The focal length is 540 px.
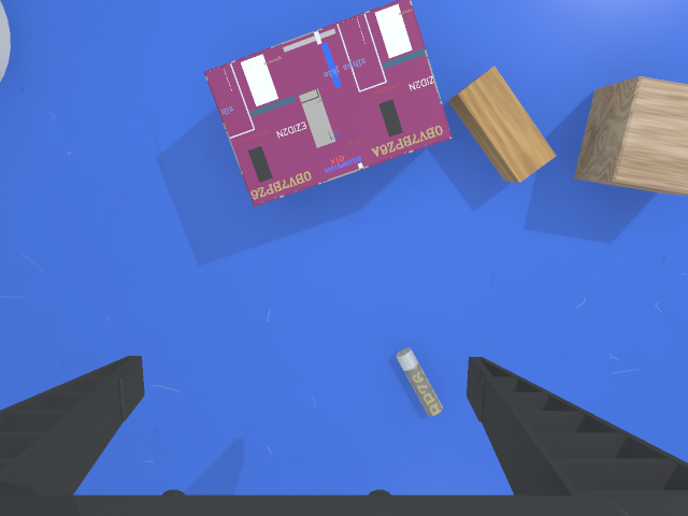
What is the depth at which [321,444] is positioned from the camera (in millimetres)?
348

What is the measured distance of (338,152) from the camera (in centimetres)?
24.8

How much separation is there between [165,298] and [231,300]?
0.041m

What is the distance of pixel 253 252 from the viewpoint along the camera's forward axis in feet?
1.072

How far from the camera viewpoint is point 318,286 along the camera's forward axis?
12.97 inches

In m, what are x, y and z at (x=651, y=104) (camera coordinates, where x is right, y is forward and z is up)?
(0.147, 0.258, 0.073)

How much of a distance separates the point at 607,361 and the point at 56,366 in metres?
0.346

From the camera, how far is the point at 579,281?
0.325 m

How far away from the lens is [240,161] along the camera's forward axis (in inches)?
9.85

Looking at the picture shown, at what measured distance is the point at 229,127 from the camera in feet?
0.812

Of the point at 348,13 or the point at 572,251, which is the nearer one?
the point at 348,13

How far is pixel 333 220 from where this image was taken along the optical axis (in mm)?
322

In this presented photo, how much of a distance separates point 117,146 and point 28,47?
0.240ft

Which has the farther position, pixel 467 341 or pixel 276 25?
pixel 467 341

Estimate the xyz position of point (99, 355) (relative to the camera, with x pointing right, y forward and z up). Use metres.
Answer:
(-0.155, 0.341, -0.062)

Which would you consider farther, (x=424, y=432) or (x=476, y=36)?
(x=424, y=432)

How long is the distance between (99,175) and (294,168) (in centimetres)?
14.1
